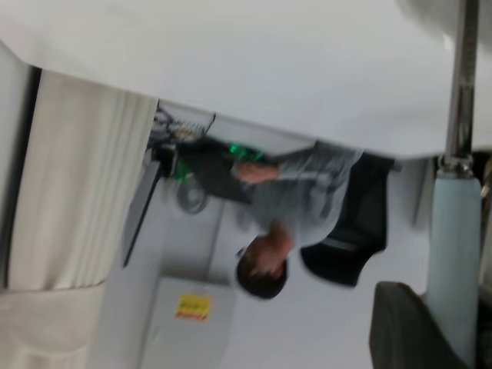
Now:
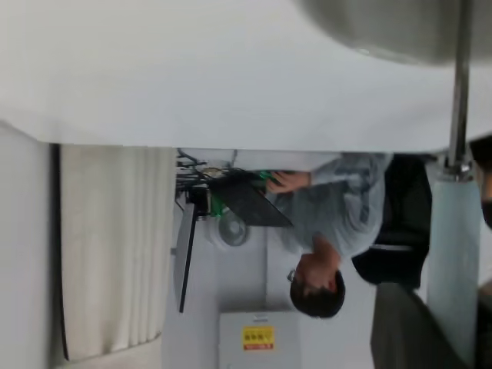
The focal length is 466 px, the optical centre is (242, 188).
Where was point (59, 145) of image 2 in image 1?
[41, 71]
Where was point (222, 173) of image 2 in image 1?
[194, 138]
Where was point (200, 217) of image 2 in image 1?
[162, 178]
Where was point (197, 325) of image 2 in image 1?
[135, 283]
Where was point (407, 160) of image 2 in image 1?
[372, 163]
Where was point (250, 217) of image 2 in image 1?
[211, 188]
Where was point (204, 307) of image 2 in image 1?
[146, 267]
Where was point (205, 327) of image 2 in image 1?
[143, 286]
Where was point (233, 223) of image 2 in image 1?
[192, 190]
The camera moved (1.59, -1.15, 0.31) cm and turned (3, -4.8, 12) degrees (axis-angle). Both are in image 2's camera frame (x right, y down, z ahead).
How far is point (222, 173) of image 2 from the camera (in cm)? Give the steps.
In image 1: (194, 138)
Lens distortion: small
Without the rotation = (194, 138) rotated by (-3, 4.8, -12) degrees = (226, 170)
Disparity in x = 226 - 222 = 4 px, too small to triangulate
Estimated depth ≈ 168.2 cm
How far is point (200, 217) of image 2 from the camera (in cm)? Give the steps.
In image 1: (162, 178)
Lens distortion: small
Without the rotation = (162, 178) rotated by (-3, 4.8, -12) degrees = (204, 215)
Disparity in x = 204 - 200 = 4 px, too small to triangulate
Estimated depth ≈ 252.3 cm
